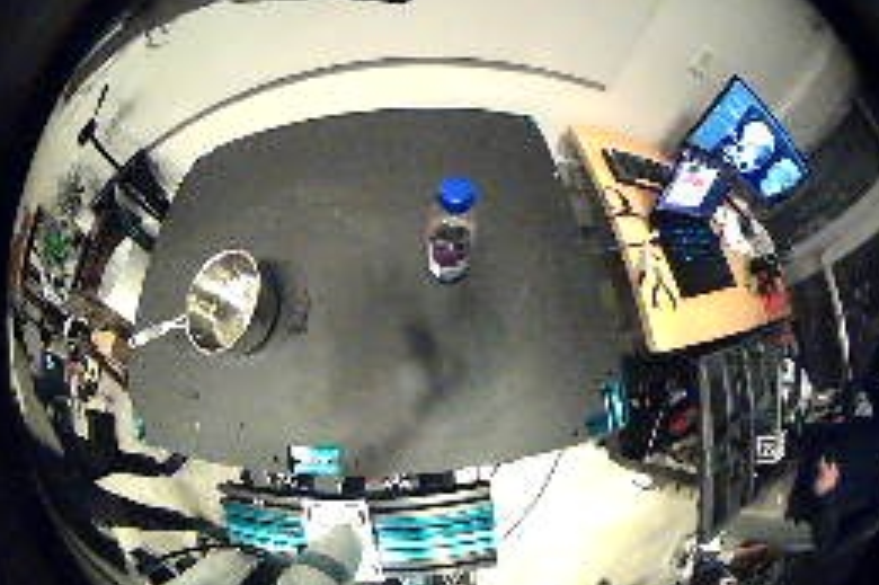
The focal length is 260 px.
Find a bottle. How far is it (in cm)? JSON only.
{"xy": [451, 224], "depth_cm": 30.6}
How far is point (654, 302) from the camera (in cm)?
51.1
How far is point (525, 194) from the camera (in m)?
0.550
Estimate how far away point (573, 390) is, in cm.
40.8
